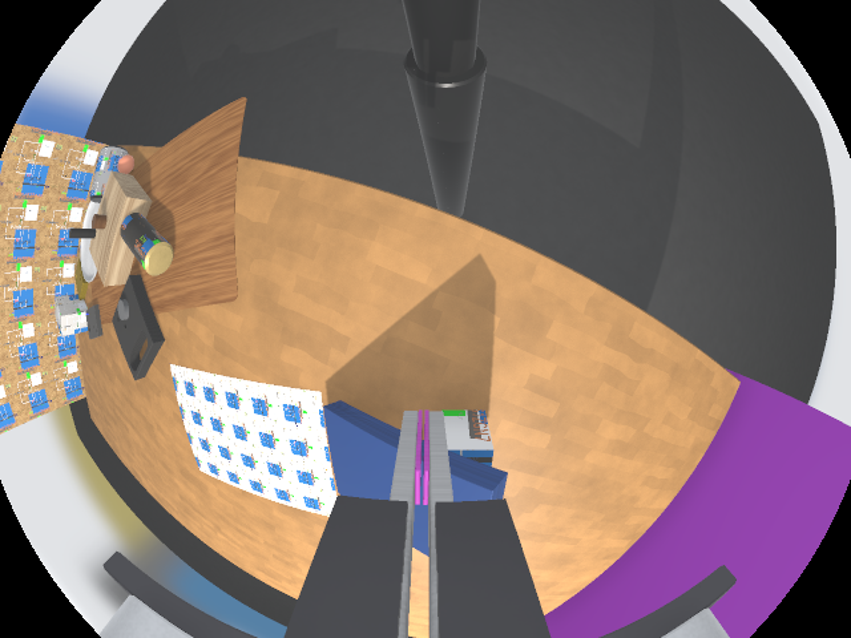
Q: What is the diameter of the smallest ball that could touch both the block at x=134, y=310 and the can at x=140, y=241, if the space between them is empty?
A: 1.8 in
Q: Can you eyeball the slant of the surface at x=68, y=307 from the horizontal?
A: 90 degrees
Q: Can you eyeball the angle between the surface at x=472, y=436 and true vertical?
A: 0 degrees
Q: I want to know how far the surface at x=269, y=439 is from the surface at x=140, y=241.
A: 13.4 in
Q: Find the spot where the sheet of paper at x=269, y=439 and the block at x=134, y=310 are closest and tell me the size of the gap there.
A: 1.3 in
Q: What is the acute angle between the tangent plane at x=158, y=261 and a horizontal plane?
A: 90 degrees
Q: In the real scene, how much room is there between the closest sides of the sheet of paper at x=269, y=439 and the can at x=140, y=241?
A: 5.6 in
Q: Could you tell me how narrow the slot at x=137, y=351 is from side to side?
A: 1.3 in
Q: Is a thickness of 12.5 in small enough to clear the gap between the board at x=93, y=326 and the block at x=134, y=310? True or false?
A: false
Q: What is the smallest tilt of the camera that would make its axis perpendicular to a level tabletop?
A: 10 degrees
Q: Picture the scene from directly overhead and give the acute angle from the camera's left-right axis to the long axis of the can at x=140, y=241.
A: 32 degrees
